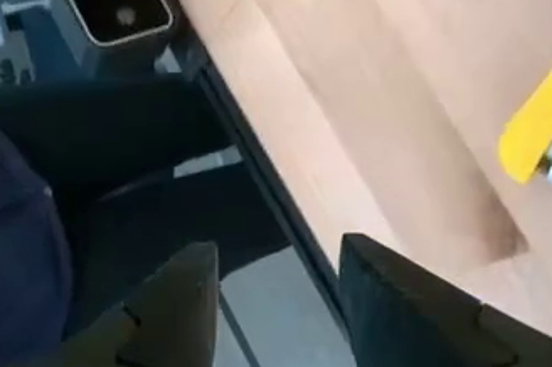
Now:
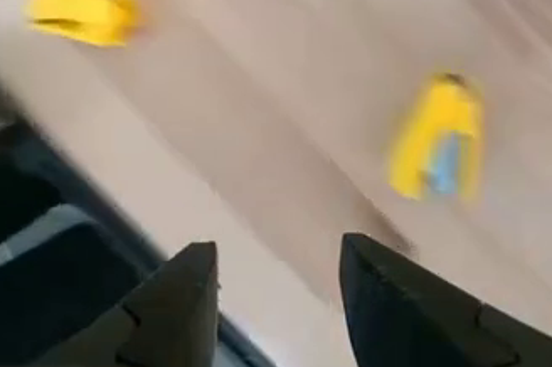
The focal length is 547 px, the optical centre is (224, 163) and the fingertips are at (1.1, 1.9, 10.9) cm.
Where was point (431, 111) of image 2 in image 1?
out of view
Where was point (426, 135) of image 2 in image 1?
[550, 112]
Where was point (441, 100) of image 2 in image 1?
out of view
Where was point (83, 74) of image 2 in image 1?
out of view
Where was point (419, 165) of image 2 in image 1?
[540, 146]
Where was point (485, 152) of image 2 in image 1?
out of view
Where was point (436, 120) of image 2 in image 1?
out of view
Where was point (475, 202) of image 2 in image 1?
out of view
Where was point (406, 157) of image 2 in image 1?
[518, 133]
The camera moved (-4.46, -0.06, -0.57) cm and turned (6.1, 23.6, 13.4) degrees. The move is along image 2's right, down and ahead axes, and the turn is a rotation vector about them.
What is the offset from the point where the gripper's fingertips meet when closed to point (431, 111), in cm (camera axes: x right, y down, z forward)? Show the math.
Match in image 1: out of view, so can't triangulate
Depth by eye ≈ 16.1 cm
Right of the camera = (x − centre x) × depth / focal length = (431 − 224) × 16.1 / 547 = 6.1 cm
Down from the camera = (y − centre y) × depth / focal length = (111 − 163) × 16.1 / 547 = -1.5 cm
Offset = (right, down, depth) − fingertips = (6.1, -1.5, 16.1) − (1.1, 1.9, 10.9) = (5.0, -3.4, 5.2) cm
Between the fingers? no
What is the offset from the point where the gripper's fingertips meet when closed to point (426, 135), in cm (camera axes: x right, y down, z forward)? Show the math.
Match in image 1: (550, 112)
Lens distortion: small
With the camera's turn undone = (550, 112) rotated by (-6.1, -23.6, -13.4) degrees = (282, 134)
Shift in x = 282 − 426 = -144 px
Pixels from centre = 282 − 224 = 58 px
Depth = (focal length × move right − pixels from centre × move ahead) / shift = (547 × (-4.46) − 58 × (-0.57)) / (-144) = (-2439.62 − (-33.06)) / (-144) = -2406.56 / (-144) = 16.7 cm
Right of the camera = (x − centre x) × depth / focal length = (426 − 224) × 16.7 / 547 = 6.2 cm
Down from the camera = (y − centre y) × depth / focal length = (135 − 163) × 16.7 / 547 = -0.9 cm
Offset = (right, down, depth) − fingertips = (6.2, -0.9, 16.7) − (1.1, 1.9, 10.9) = (5.1, -2.8, 5.8) cm
Between the fingers? no
